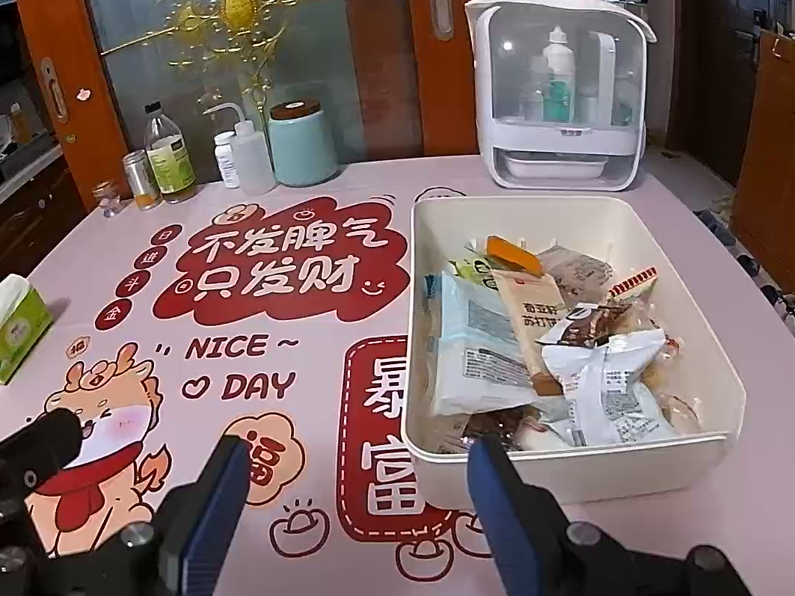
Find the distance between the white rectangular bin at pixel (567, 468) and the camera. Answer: 24.5 cm
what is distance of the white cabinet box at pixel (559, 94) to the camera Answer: 56.8 cm
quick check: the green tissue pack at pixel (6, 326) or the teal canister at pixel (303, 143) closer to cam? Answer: The green tissue pack
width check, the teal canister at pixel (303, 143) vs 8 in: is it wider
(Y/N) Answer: N
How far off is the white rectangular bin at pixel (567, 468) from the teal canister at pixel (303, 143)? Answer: 64.3 cm
